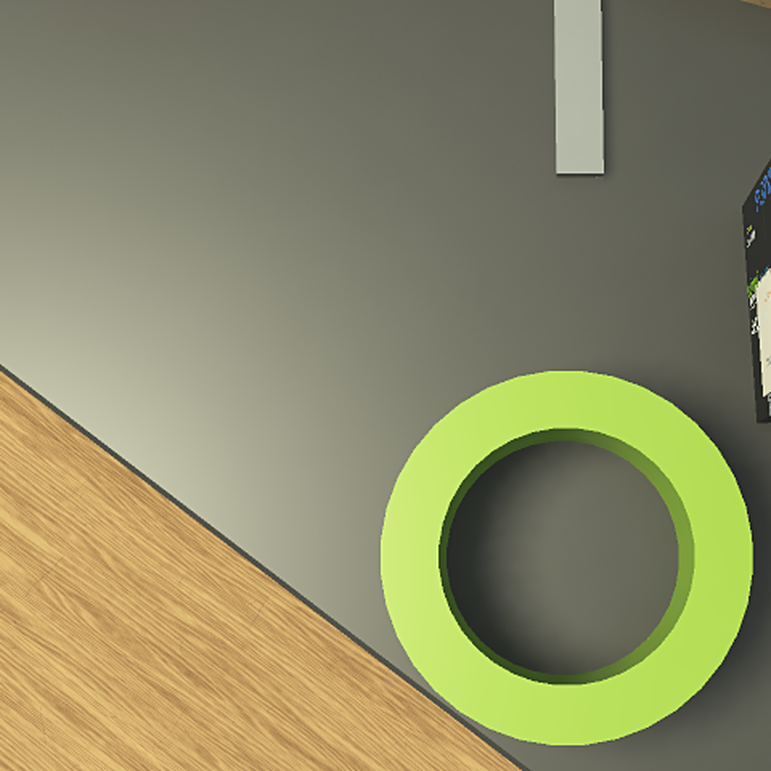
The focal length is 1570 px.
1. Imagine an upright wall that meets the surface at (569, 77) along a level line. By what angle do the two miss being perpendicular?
0°
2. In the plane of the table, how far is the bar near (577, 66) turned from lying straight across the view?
90°
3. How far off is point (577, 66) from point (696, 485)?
153 mm
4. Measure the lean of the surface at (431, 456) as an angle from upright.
90°
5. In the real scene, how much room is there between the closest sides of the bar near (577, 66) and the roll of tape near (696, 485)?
72 mm
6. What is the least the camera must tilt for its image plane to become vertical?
82°
